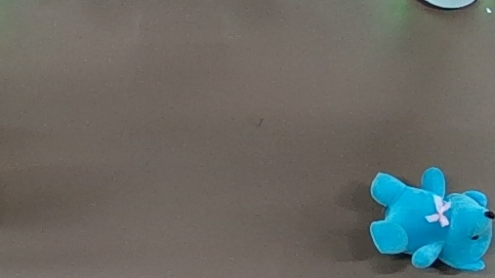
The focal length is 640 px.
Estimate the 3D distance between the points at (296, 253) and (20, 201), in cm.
49.4
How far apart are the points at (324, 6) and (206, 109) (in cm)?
33.4
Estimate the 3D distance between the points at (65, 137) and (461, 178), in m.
0.715
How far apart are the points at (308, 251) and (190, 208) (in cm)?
21.7
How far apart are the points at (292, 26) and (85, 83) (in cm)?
42.1
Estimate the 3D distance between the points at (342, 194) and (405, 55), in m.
0.325
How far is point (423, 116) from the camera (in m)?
1.190
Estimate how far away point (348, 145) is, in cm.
117.1
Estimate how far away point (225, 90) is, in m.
1.220
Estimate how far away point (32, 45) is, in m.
1.267
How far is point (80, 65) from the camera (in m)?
1.243
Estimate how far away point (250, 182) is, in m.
1.152
